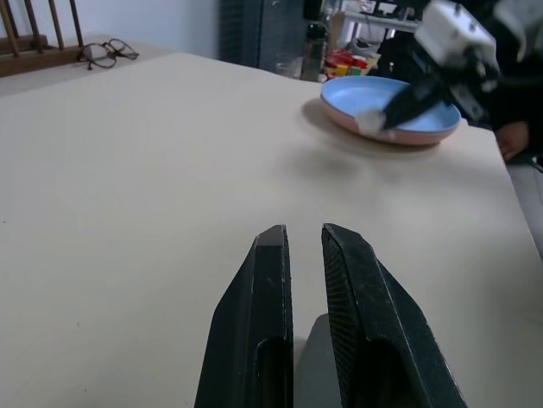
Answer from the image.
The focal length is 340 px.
Tell me the distance from the camera to the pink plate seen at column 415, row 139. No need to be exact. Write numbers in words.
=> forty-two centimetres
Estimate how far from the lens the spot at pixel column 413, row 336 is. No need to be exact. Write numbers in words.
=> six centimetres
What's the depth of the spot at pixel column 313, row 178 in this frame? No need to be exact. Write numbers in words.
=> thirty-four centimetres
